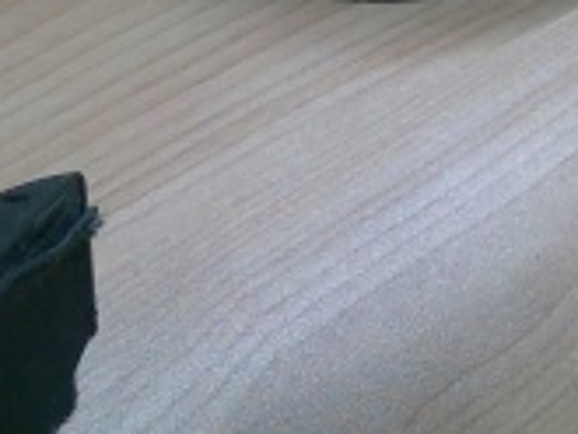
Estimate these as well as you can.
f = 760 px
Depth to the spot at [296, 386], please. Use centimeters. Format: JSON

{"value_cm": 12.8}

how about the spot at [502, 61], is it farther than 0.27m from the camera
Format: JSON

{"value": false}

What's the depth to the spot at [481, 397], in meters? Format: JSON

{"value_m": 0.126}

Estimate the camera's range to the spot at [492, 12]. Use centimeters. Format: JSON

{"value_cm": 18.0}

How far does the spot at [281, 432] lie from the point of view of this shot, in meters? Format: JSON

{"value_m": 0.124}

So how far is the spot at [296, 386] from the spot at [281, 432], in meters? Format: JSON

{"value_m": 0.008}

